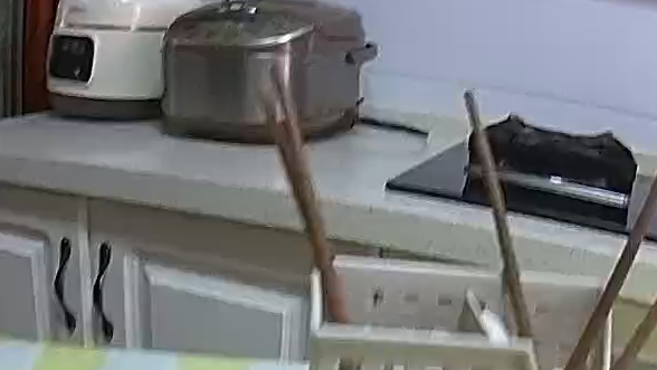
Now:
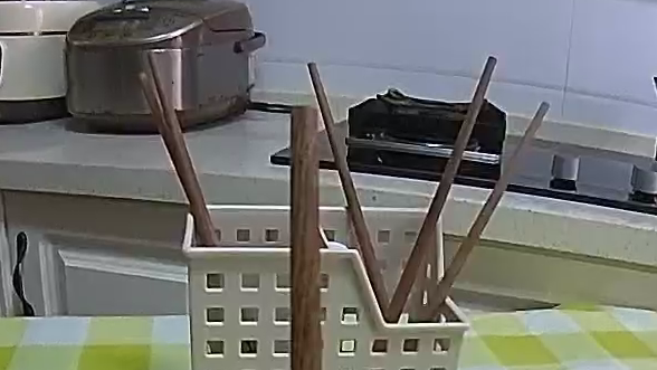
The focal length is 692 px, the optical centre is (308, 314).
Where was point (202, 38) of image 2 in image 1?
[312, 46]
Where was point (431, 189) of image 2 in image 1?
[563, 234]
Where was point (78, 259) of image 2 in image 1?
[166, 277]
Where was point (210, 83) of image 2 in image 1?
[319, 94]
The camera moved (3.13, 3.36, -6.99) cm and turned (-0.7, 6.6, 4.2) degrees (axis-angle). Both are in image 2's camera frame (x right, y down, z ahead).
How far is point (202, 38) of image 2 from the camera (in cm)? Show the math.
In image 1: (312, 46)
Lens distortion: too large to triangulate
Estimated depth ≈ 97.5 cm
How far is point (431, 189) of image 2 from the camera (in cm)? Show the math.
In image 1: (563, 234)
Lens distortion: too large to triangulate
Estimated depth ≈ 71.6 cm
